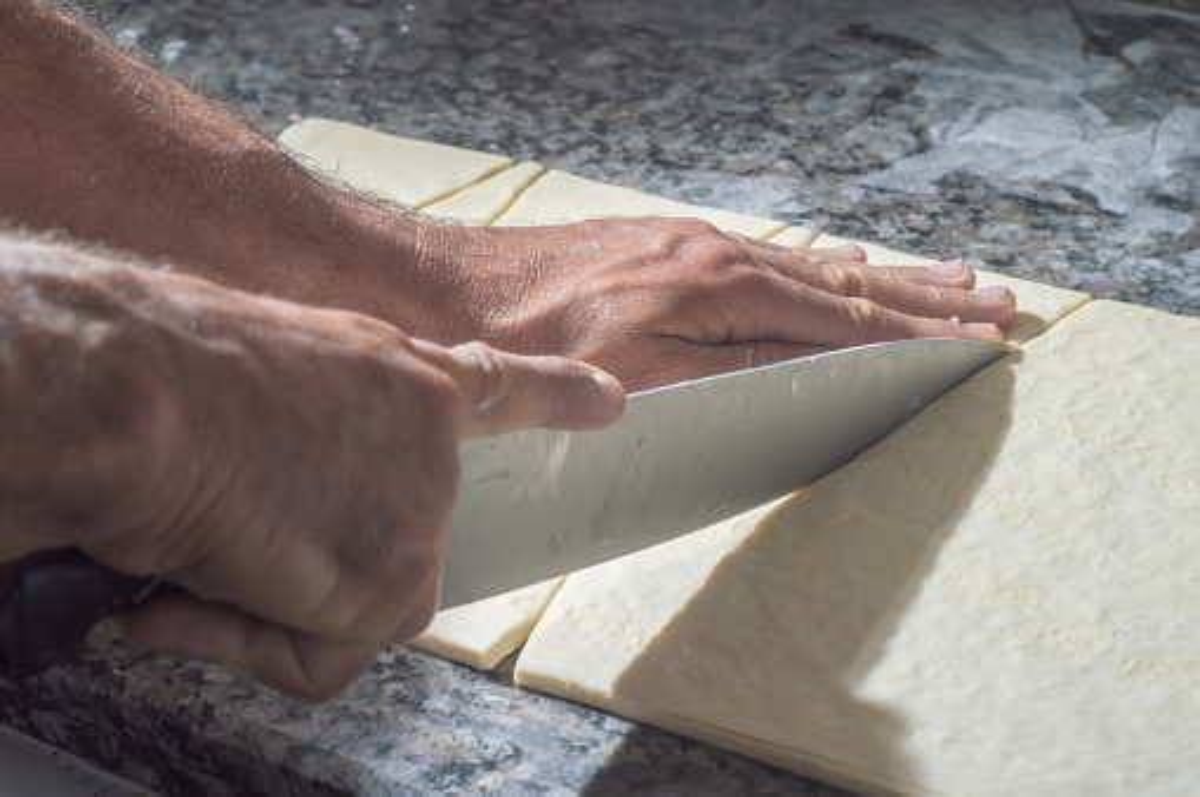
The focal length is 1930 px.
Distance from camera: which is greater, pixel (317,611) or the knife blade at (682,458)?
the knife blade at (682,458)
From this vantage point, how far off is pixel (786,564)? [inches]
23.2 inches
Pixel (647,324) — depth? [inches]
24.5 inches
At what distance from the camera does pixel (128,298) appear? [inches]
17.1 inches
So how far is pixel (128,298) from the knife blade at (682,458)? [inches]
7.5 inches
